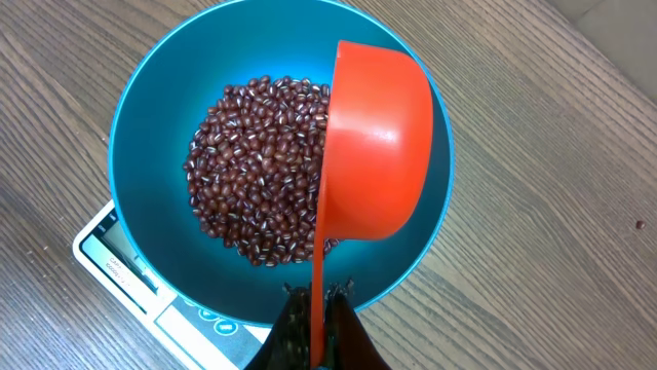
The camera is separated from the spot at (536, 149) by 0.287 m.
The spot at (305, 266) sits 0.208 m from the camera.
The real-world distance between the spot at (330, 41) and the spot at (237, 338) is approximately 0.200 m.
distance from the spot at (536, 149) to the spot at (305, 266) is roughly 0.225 m
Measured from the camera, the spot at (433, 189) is 0.174 m away.
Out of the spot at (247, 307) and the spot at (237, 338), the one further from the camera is the spot at (237, 338).
